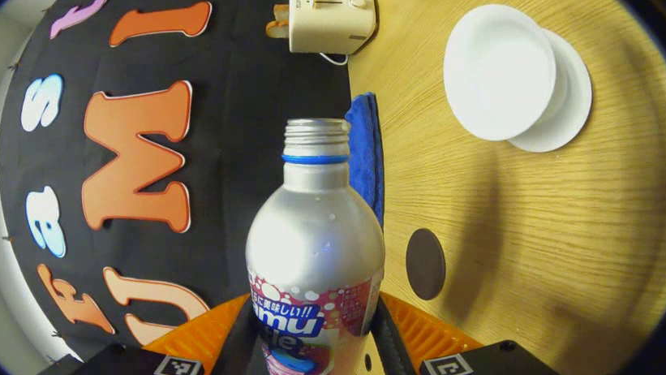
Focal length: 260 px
- farther from camera: the spot at 492,147 or the spot at 206,302? Return JSON.
- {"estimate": "spot at 206,302"}
- Check whether the spot at 326,187 lies at a greater depth than the spot at 222,187. Return JSON.
- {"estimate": false}
- Which of the spot at 463,243 and the spot at 226,329 is at the front, depth-wise? Return JSON.
- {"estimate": "spot at 226,329"}
- The spot at 131,268 — depth in centimeters? Return JSON.
- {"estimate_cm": 40.7}
